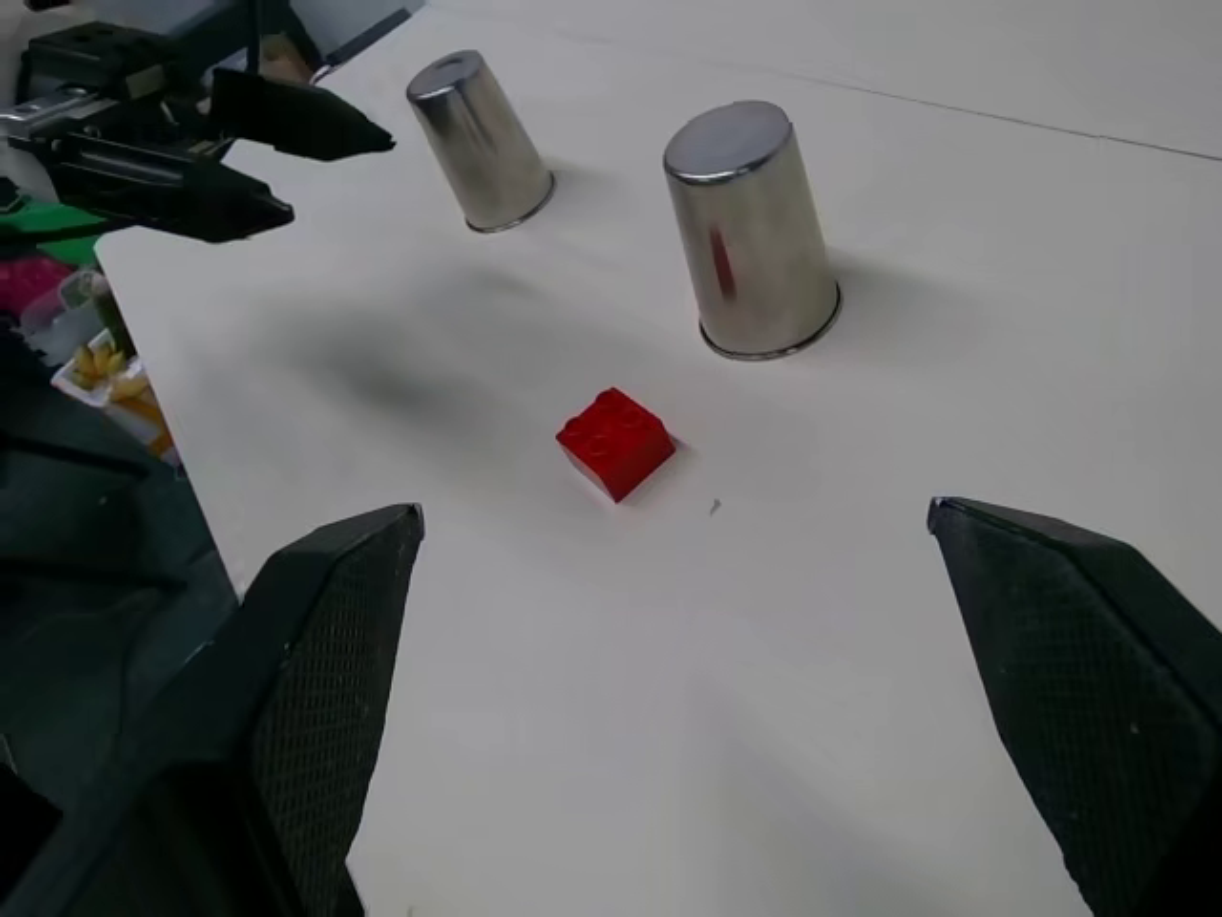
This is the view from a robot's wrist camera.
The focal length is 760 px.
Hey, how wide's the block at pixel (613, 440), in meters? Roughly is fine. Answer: 0.03 meters
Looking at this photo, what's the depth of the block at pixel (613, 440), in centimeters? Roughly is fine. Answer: 27 centimeters
